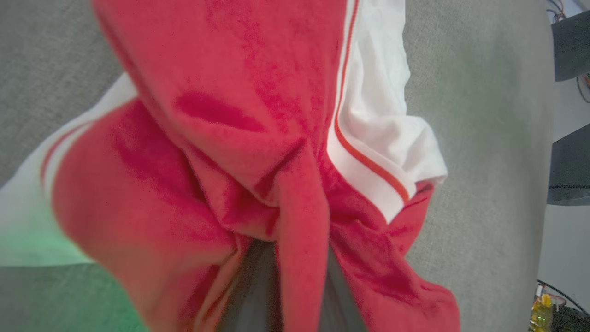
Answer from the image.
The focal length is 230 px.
Give the depth of the point at (x=470, y=278) relative to the camera. A rough figure will do.
14 centimeters.
Which of the point at (x=463, y=124) and the point at (x=543, y=186) is at the greater distance from the camera?
The point at (x=543, y=186).
Which has the larger distance to the camera, the point at (x=60, y=40) or the point at (x=510, y=230)?
The point at (x=510, y=230).
the depth at the point at (x=498, y=228)? A rough figure will do.
16 centimeters.
Please tell me the depth of the point at (x=508, y=123) as seen from the camera. A rough figure will do.
18 centimeters.
How far is the point at (x=470, y=278) away from the point at (x=508, y=123)? A rough figure will do.
13 centimeters.
